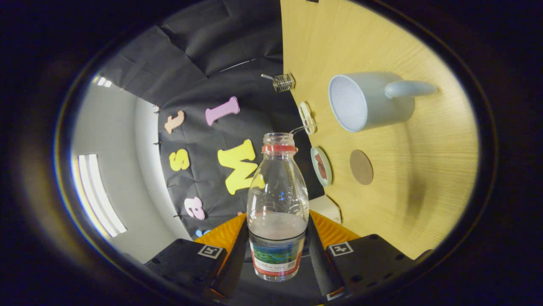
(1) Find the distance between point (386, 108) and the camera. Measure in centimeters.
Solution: About 10.6 centimeters.
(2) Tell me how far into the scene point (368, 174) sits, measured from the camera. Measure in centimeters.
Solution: About 28.7 centimeters.
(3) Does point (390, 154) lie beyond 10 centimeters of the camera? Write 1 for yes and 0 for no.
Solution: 1
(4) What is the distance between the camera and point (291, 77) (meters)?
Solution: About 0.584 meters.
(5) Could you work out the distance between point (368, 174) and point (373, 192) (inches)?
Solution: About 2.3 inches.
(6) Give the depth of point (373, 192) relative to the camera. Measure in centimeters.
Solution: About 27.5 centimeters.
